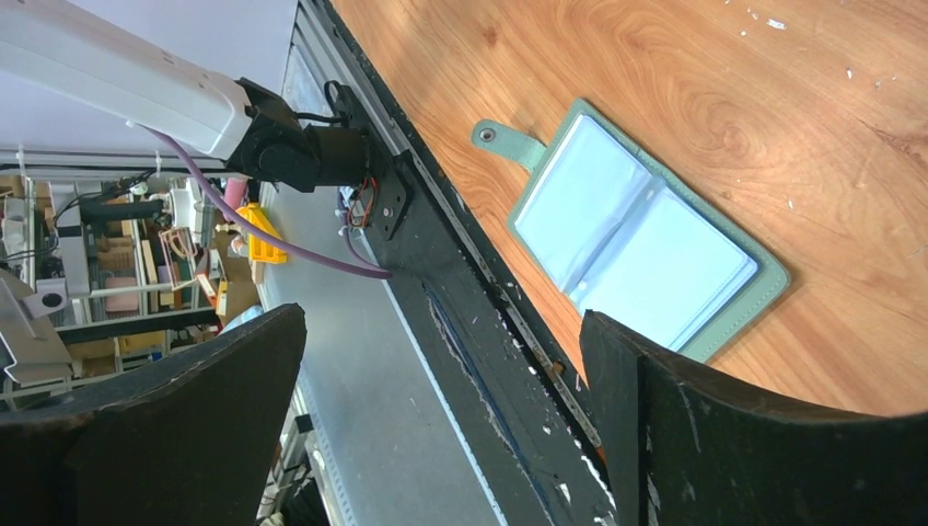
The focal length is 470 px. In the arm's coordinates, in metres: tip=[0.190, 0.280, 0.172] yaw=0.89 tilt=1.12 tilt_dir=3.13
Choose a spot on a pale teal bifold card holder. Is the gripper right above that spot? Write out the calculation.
Pale teal bifold card holder: at (652, 262)
Going straight down, the gripper lands at: (683, 277)
Gap right in the picture ~ -0.018 m
Gap up in the picture ~ 0.006 m
Picture right, in the arm's axes = (cos(yaw), sin(yaw)) = (cos(0.89), sin(0.89)) = (0.629, 0.777)
Picture up, in the arm's axes = (-sin(yaw), cos(yaw)) = (-0.777, 0.629)
Move = gap right * picture right + gap up * picture up = -0.018 * (0.629, 0.777) + 0.006 * (-0.777, 0.629) = (-0.016, -0.010) m
Target = tip + move = (0.190, 0.280) + (-0.016, -0.010) = (0.174, 0.270) m
Distance to move = sqrt((-0.016)**2 + (-0.010)**2) = 0.019 m
Lined up (within 0.02 m)? 0.019 < 0.02, so yes
